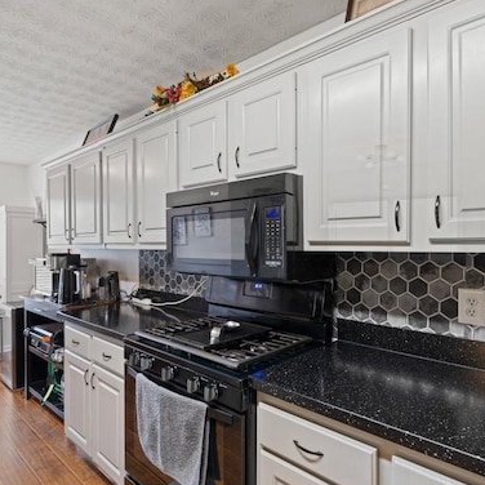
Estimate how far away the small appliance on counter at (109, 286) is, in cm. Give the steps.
Opposite edges: (109, 271), (109, 302)
Actual size ≈ 24.8 cm
Apparent size = 302 − 271 = 31 px
Focal length ≈ 370 px
Depth = focal length × actual size ÷ apparent size = 370 × 24.8 ÷ 31 = 296.0 cm
